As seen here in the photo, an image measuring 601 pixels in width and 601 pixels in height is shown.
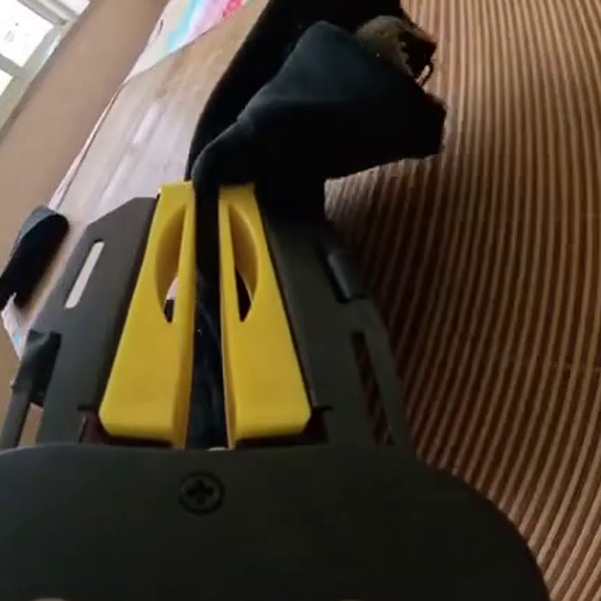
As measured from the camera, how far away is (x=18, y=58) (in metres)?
1.19

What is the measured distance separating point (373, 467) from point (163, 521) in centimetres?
3.0

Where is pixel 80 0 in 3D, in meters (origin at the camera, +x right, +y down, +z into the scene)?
(-0.920, -1.274, 1.168)

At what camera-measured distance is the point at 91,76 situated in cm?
126.8

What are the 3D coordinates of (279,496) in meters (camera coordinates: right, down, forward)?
(-0.002, 0.028, 0.054)

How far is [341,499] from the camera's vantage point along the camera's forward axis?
0.06m

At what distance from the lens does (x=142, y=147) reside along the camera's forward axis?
26.43 inches

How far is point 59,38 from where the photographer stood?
115.2cm

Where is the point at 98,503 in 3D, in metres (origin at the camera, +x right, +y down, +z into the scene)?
(-0.025, 0.030, 0.047)

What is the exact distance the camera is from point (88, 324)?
0.233 ft

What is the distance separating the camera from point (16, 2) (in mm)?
1085

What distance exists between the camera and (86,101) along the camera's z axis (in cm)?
128.1

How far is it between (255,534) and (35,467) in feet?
0.10

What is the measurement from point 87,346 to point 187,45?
0.91 meters

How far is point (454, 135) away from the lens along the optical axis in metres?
0.27
